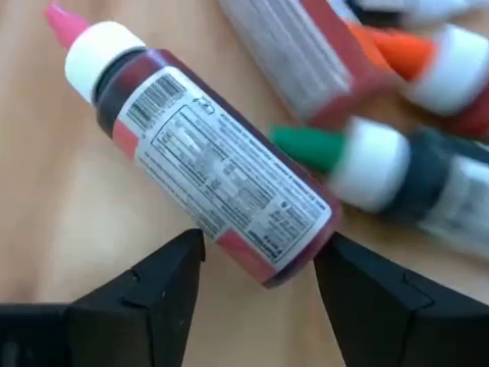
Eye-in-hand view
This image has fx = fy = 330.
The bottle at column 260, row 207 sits 26 millimetres from the gripper's fingertips.
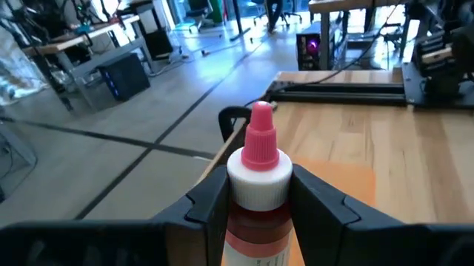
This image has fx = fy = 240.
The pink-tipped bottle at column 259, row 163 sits 21 millimetres from the gripper's fingertips.
